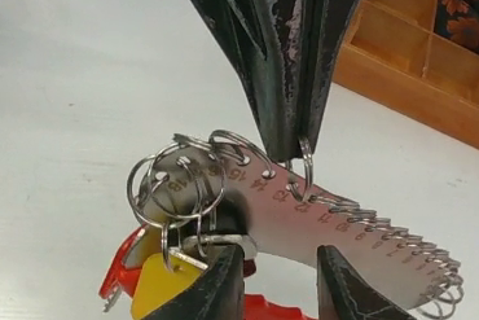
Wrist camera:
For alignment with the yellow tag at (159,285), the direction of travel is left.
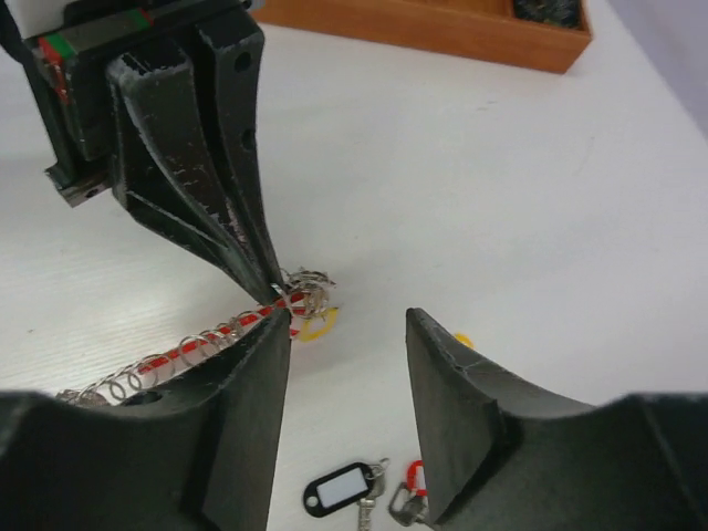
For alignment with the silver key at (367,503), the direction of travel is right.
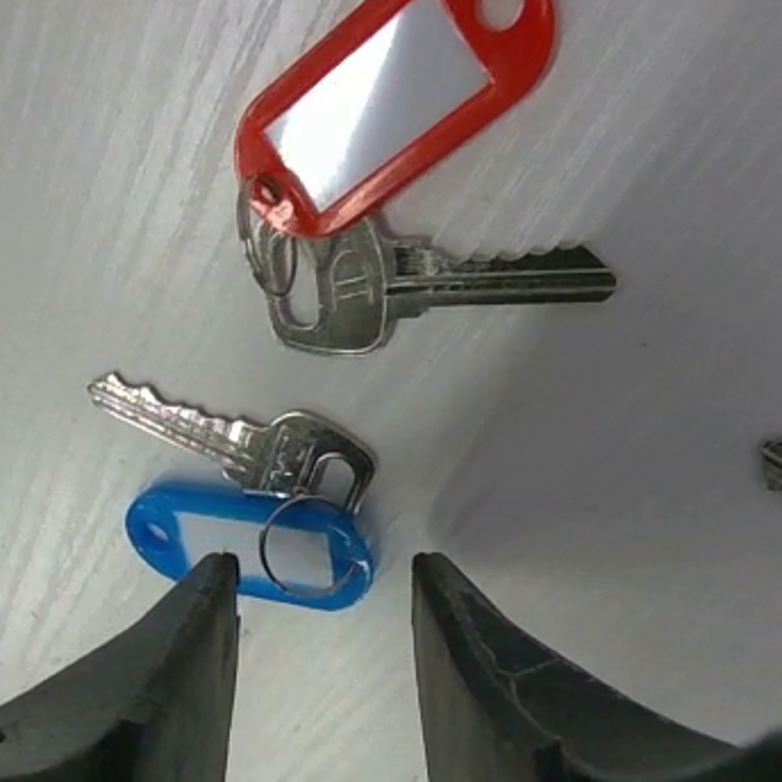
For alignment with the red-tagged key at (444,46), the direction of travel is right.
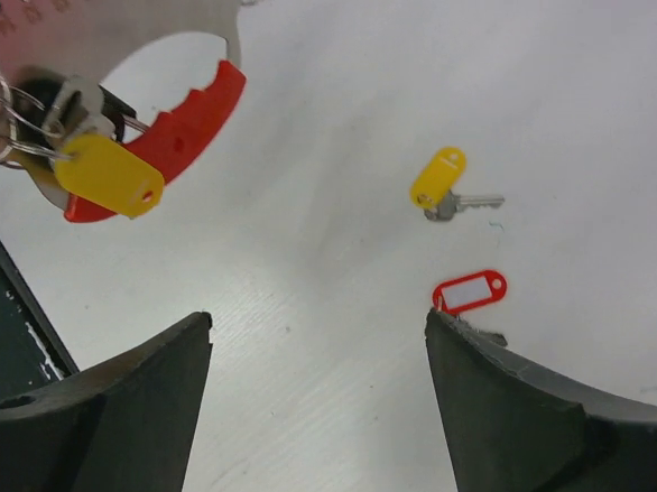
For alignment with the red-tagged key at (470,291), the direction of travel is right.
